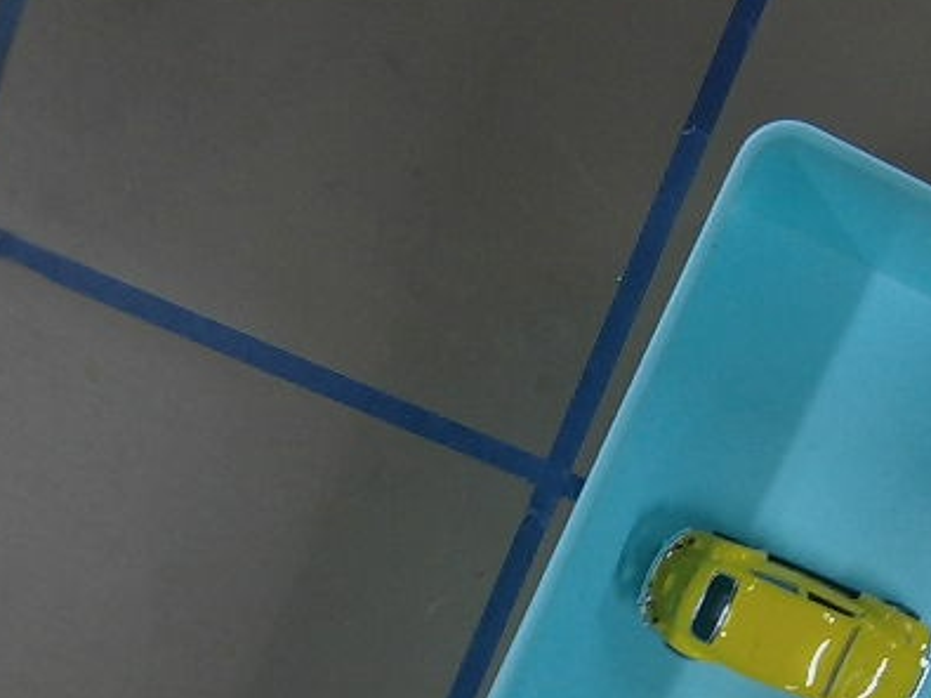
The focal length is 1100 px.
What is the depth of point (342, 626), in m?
0.42
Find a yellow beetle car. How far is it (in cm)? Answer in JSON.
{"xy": [731, 604], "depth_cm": 38.4}
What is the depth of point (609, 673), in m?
0.42
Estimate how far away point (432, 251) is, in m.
0.40
